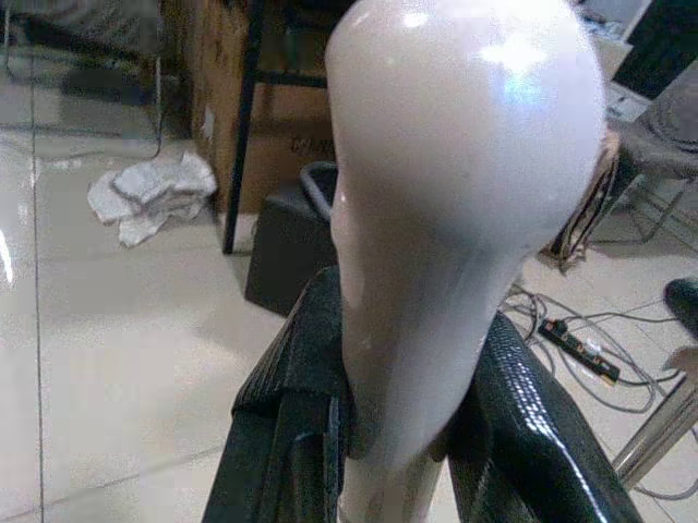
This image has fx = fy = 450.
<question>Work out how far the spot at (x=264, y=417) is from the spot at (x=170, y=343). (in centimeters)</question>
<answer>Roughly 92.9 centimetres.</answer>
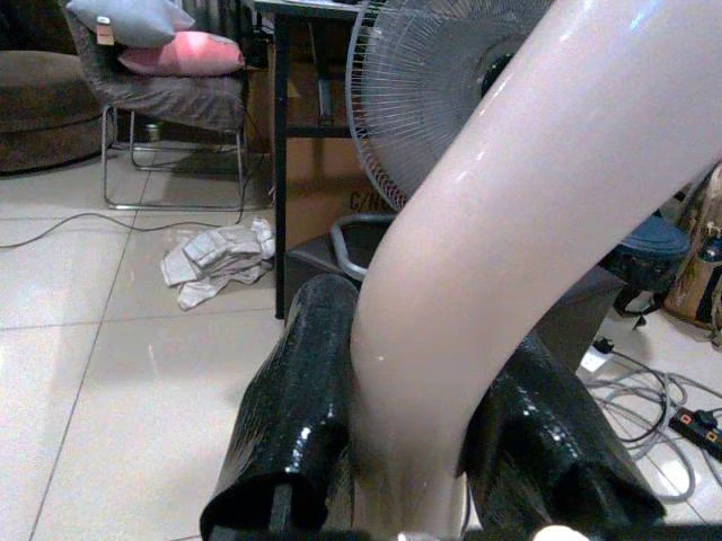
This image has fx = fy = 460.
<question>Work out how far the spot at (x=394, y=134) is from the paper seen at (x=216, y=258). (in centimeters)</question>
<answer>Roughly 66.7 centimetres.</answer>
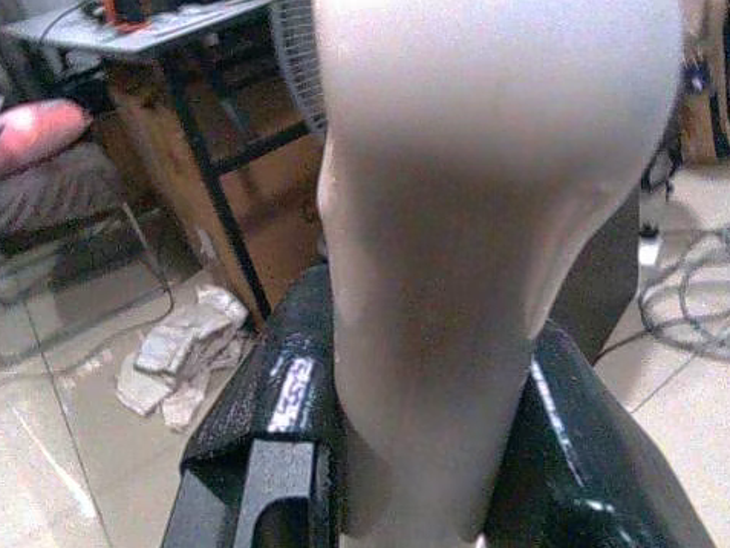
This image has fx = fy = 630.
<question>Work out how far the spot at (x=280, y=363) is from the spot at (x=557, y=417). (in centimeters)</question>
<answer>Roughly 2.8 centimetres.</answer>
